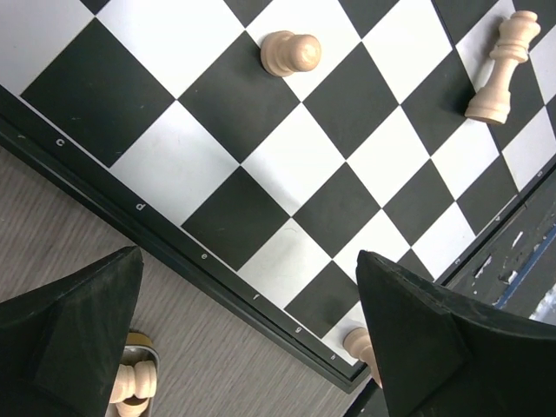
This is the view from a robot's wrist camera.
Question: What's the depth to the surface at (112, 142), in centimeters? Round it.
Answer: 13 centimetres

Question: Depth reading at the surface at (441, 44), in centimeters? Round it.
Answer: 17 centimetres

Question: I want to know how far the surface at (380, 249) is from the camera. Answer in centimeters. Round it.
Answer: 20 centimetres

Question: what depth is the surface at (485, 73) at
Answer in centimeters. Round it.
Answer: 19 centimetres

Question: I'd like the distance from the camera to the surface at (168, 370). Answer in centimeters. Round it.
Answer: 20 centimetres

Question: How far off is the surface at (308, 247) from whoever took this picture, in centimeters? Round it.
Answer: 18 centimetres

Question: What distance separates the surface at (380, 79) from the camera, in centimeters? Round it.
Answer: 16 centimetres

